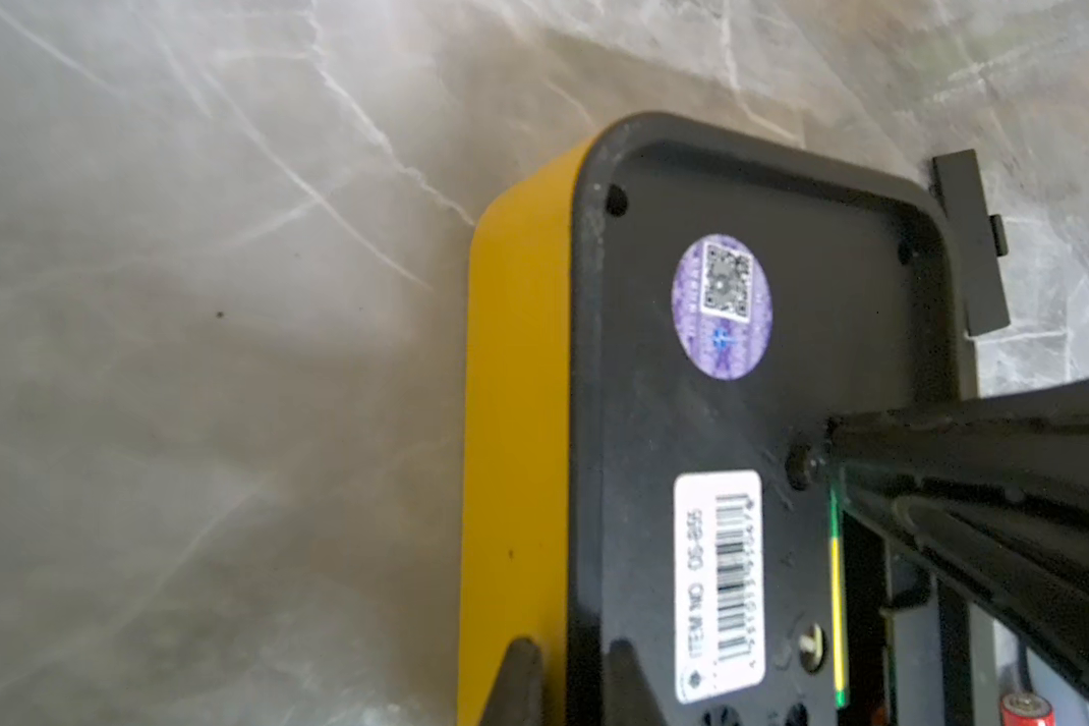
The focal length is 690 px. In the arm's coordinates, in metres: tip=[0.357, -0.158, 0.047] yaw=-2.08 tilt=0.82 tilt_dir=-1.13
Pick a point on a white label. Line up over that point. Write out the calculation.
White label: at (717, 500)
Going straight down, the gripper lands at: (486, 635)
Error right in the image ≈ 0.027 m
Error up in the image ≈ 0.021 m
Image right, in the arm's axes = (cos(yaw), sin(yaw)) = (cos(-2.08), sin(-2.08)) = (-0.487, -0.873)
Image up, in the arm's axes = (-sin(yaw), cos(yaw)) = (0.873, -0.487)
Move = error right × image right + error up × image up = 0.027 × (-0.487, -0.873) + 0.021 × (0.873, -0.487) = (0.005, -0.034) m
Target = tip + move = (0.357, -0.158) + (0.005, -0.034) = (0.362, -0.192) m
Length of the move = √(0.005² + (-0.034)²) = 0.034 m
Already lined up (within 0.02 m)? 0.034 ≥ 0.02, so no
